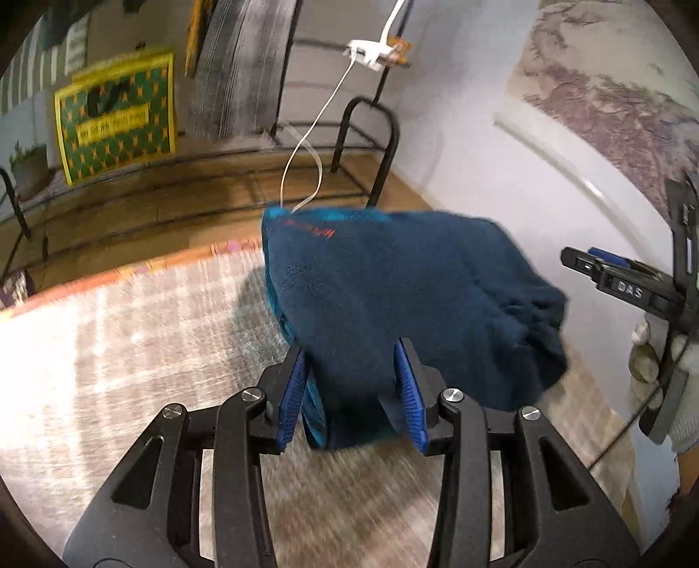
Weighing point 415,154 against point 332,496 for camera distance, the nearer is point 332,496.
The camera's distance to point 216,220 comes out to 793 millimeters.
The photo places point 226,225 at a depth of 796 millimeters.
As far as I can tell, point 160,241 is 675 millimeters from the camera.
